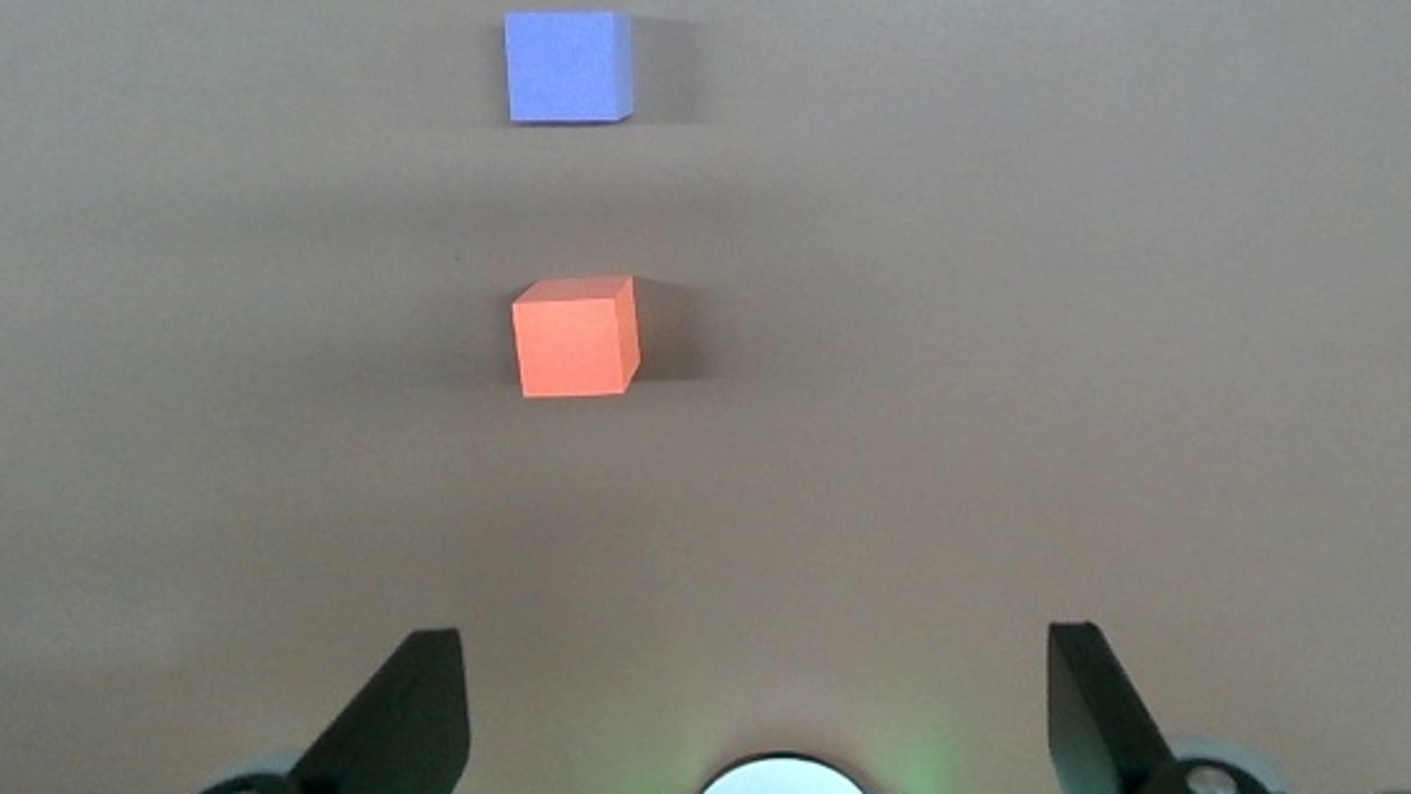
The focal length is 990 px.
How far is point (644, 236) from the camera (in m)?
0.642
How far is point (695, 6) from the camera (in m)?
0.605
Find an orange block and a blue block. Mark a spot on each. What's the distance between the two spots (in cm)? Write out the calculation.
Orange block: pixel (575, 322), depth ≈ 59.0 cm
Blue block: pixel (570, 62), depth ≈ 55.6 cm
Offset across the image ≈ 14.8 cm
Depth offset = 59.0 - 55.6 = 3.4 cm
Straight-line distance = √(offset across the image² + depth offset²) = √(14.8² + 3.4²) = 15.2 cm
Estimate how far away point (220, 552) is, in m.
0.702
